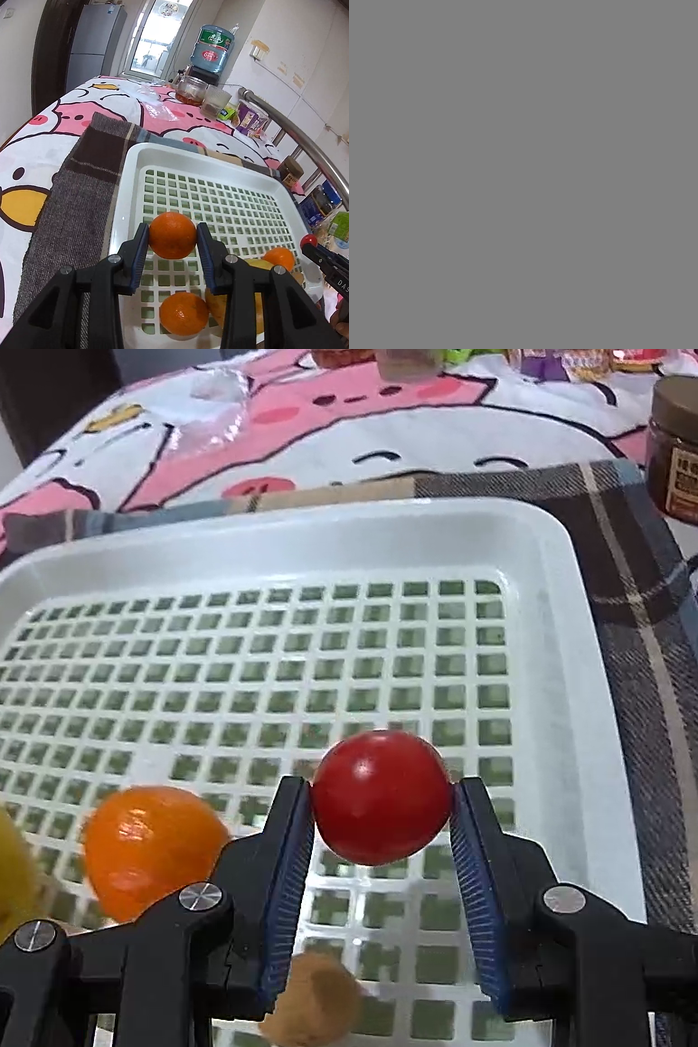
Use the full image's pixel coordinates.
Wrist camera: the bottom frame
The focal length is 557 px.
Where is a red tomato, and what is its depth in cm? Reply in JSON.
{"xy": [383, 795], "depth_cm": 11.0}
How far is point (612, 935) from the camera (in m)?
0.066
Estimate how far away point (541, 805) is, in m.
0.159
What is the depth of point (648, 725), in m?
0.185
